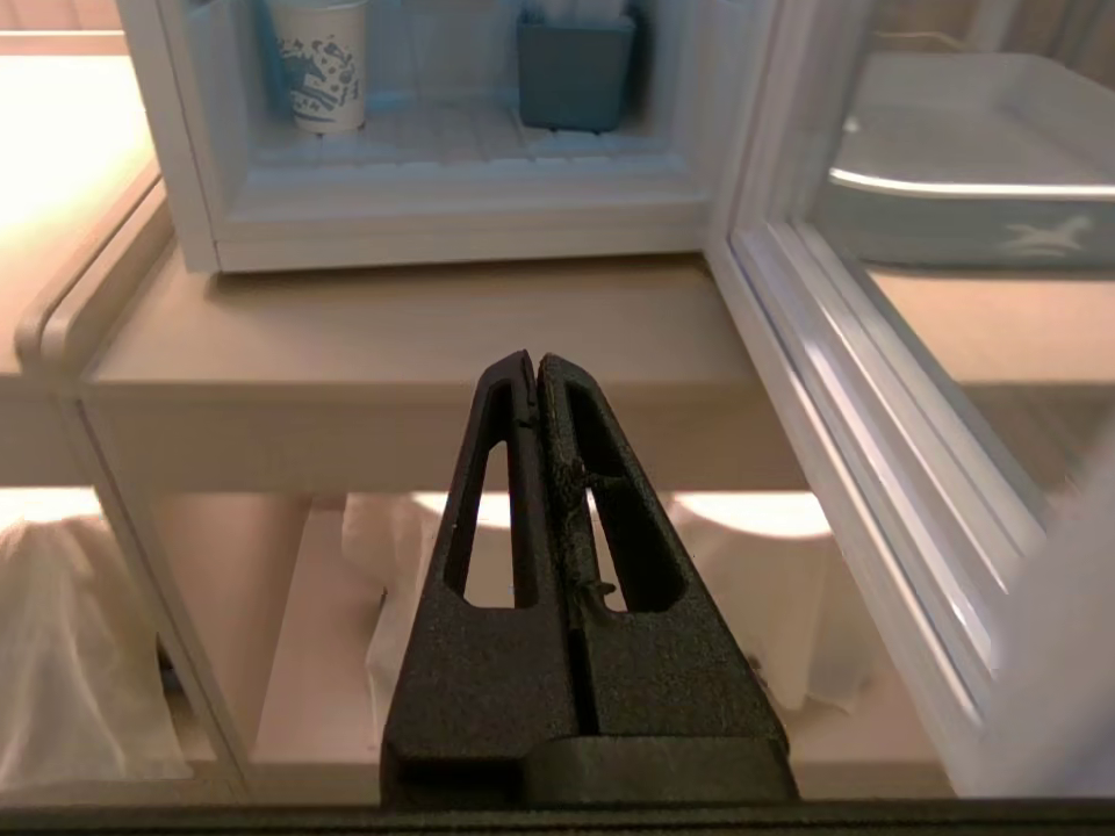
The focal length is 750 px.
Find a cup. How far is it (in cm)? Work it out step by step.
Pixel: (333, 62)
Edge pixels: (282, 66), (365, 66)
Span in pixels = 365 − 282 = 83 px
Real span ≈ 5.9 cm
Distance = focal length × real span ÷ span in pixels = 750 × 5.9 ÷ 83 = 53.3 cm
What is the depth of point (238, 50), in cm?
48.6
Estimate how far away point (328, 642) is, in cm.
85.4
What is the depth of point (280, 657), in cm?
83.8
